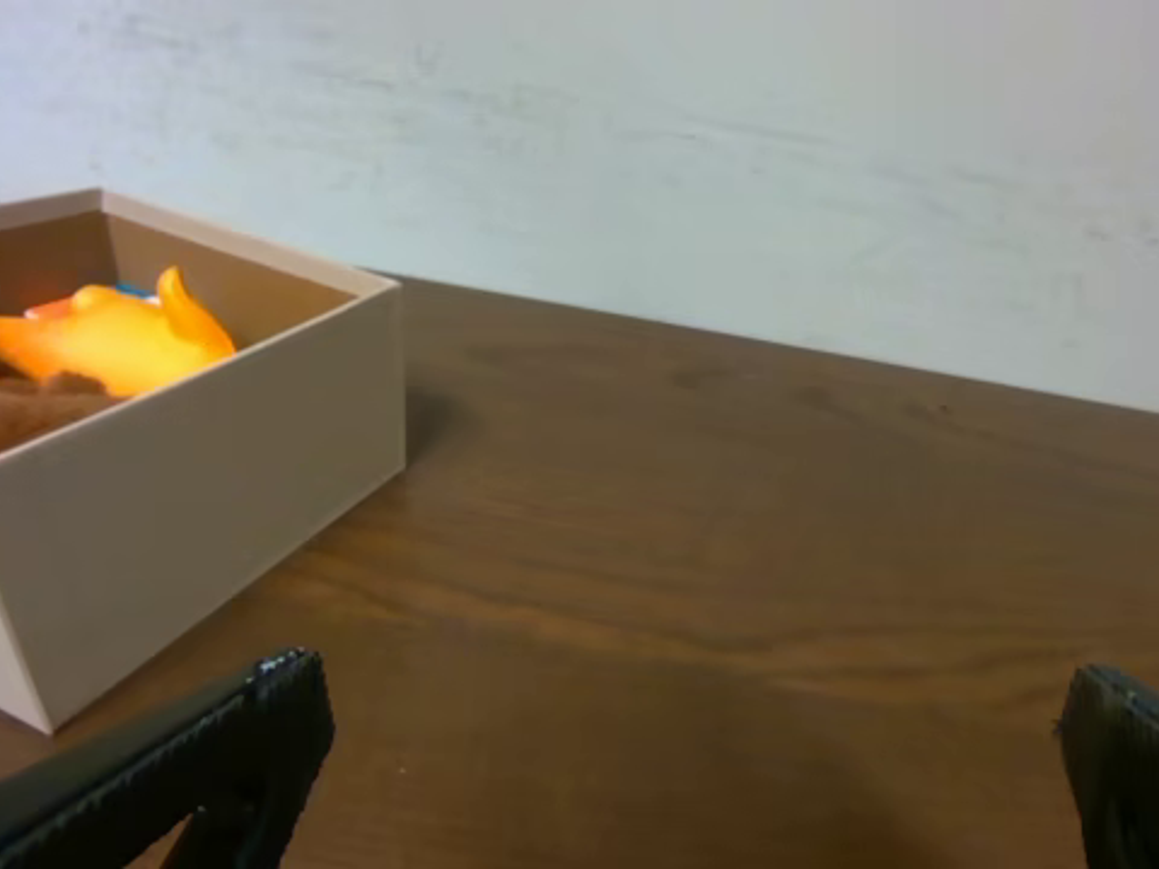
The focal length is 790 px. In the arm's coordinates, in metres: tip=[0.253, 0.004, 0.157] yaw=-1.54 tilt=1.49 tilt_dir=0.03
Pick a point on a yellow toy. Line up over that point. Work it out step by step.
Yellow toy: at (102, 339)
Going straight down, the gripper lands: below the image
Offset right in the image ≈ -0.250 m
Offset up in the image ≈ 0.244 m
Image right, in the arm's axes = (cos(yaw), sin(yaw)) = (cos(-1.54), sin(-1.54)) = (0.031, -1.000)
Image up, in the arm's axes = (-sin(yaw), cos(yaw)) = (1.000, 0.031)
Move = offset right × image right + offset up × image up = -0.250 × (0.031, -1.000) + 0.244 × (1.000, 0.031) = (0.236, 0.258) m
Goal = tip + move = (0.253, 0.004) + (0.236, 0.258) = (0.489, 0.262) m
Distance to move = √(0.236² + 0.258²) = 0.350 m
Lined up before moving (within 0.02 m)? 0.350 ≥ 0.02, so no
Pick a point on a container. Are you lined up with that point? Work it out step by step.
Container: at (189, 505)
Going straight down, the gripper lands: below the image
Offset right in the image ≈ -0.173 m
Offset up in the image ≈ 0.166 m
Image right, in the arm's axes = (cos(yaw), sin(yaw)) = (cos(-1.54), sin(-1.54)) = (0.031, -1.000)
Image up, in the arm's axes = (-sin(yaw), cos(yaw)) = (1.000, 0.031)
Move = offset right × image right + offset up × image up = -0.173 × (0.031, -1.000) + 0.166 × (1.000, 0.031) = (0.161, 0.178) m
Goal = tip + move = (0.253, 0.004) + (0.161, 0.178) = (0.414, 0.182) m
Distance to move = √(0.161² + 0.178²) = 0.240 m
Lined up (within 0.02 m)? 0.240 ≥ 0.02, so no
